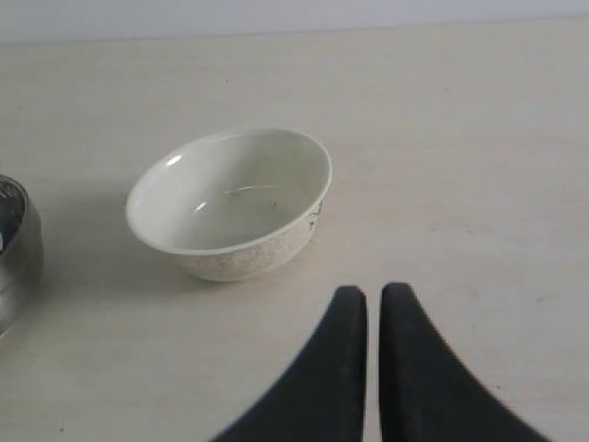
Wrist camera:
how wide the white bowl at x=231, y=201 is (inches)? Around 4.6 in, I'd say.
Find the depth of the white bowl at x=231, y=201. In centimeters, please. Approximately 41.4 cm.
